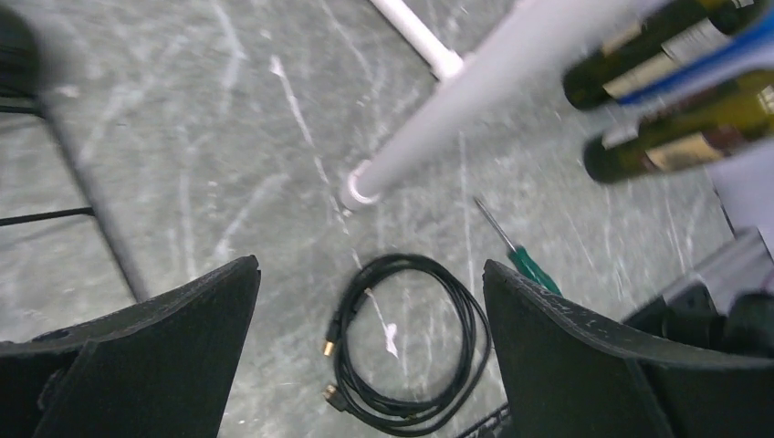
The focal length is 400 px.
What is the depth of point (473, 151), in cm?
46.7
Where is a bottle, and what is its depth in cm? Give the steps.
Pixel: (684, 137)
Edge pixels: (673, 105), (698, 164)
Apparent span = sqrt((698 - 673)^2 + (164 - 105)^2) = 64 px
Physical span ≈ 7.0 cm
Distance = focal length * physical span / apparent span = 400 * 7.0 / 64 = 43.8 cm
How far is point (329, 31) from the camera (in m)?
0.427
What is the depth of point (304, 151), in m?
0.393
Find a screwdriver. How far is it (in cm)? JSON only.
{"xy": [519, 251], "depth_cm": 44.7}
